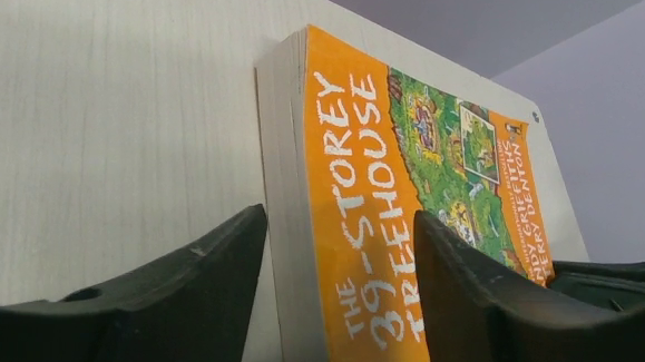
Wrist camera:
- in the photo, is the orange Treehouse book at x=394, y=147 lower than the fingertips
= no
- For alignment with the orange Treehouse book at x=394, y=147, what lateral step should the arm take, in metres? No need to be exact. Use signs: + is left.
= -0.02
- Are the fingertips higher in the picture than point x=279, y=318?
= yes
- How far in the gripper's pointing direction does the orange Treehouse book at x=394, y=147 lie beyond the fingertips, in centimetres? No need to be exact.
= 5
